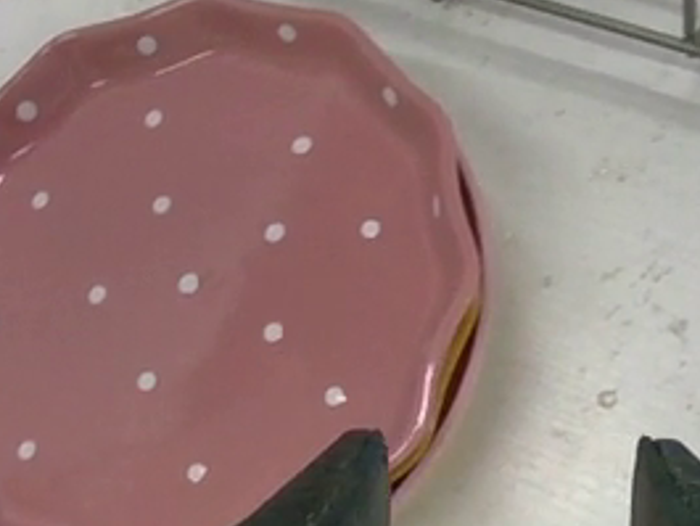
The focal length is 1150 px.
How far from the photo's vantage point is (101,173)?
15.60 inches

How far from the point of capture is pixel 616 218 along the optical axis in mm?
393

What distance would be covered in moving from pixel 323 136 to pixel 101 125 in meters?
0.08

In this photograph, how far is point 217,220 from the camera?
0.38 metres

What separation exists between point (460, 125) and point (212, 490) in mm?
162

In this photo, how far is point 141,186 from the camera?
390mm

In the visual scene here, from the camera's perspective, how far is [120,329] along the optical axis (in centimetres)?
37.3

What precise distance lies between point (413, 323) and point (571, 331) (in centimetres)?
7.3

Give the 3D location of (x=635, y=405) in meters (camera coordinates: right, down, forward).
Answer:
(0.095, 0.047, 0.369)

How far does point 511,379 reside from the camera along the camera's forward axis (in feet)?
1.26

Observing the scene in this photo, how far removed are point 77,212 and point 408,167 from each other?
0.11 meters

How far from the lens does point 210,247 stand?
14.67 inches

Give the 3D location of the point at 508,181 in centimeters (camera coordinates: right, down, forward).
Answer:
(5.8, -2.9, 40.8)

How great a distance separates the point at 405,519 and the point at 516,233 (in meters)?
0.10

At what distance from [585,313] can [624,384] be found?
28 millimetres

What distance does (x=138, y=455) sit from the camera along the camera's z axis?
35.5cm

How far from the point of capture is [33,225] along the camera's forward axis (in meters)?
0.40

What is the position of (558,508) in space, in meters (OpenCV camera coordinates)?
(0.068, 0.080, 0.365)
